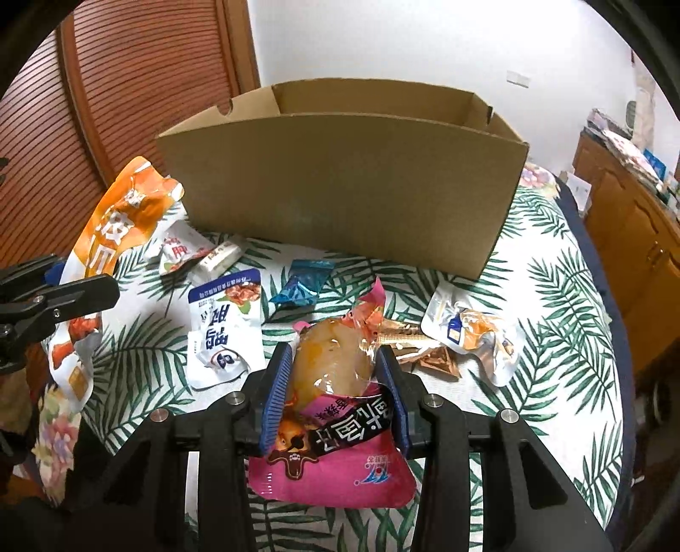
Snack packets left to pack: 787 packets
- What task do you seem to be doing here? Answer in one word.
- Packing
- What margin of depth does the cardboard box near (340, 190) have over the pink pouch near (336, 425)? Use a full sentence.
- In this image, the cardboard box near (340, 190) is behind the pink pouch near (336, 425) by roughly 8.4 centimetres.
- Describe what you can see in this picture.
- Black gripper jaws hold a pink and clear snack package above a table with a leaf-patterned cloth, where other snack packets lie in front of an open cardboard box.
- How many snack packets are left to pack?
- There are 787 packets left to pack.
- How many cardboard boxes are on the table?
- There is one cardboard box on the table.
